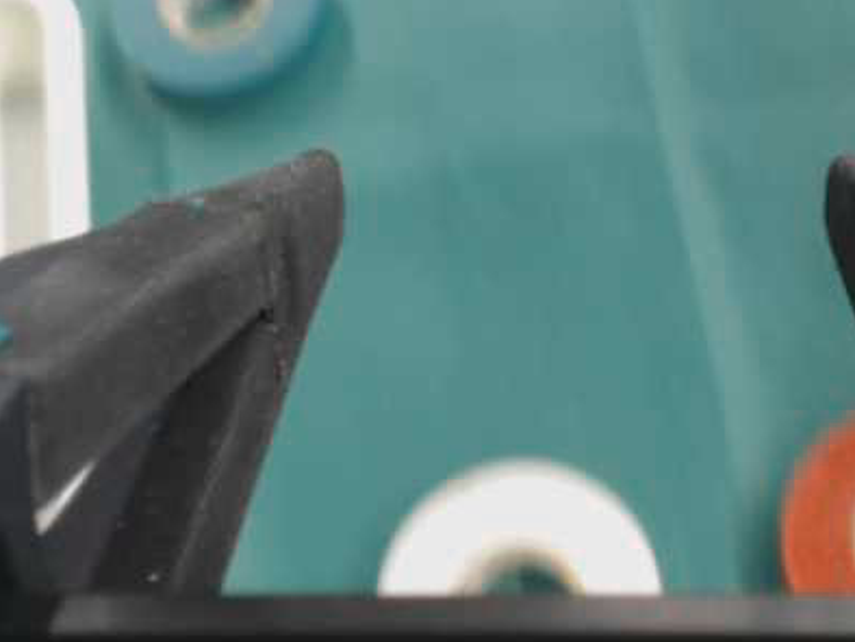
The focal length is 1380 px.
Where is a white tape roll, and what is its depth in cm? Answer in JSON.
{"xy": [515, 512], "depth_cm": 38.6}
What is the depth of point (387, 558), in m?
0.402
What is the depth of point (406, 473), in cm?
41.2
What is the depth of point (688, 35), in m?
0.472
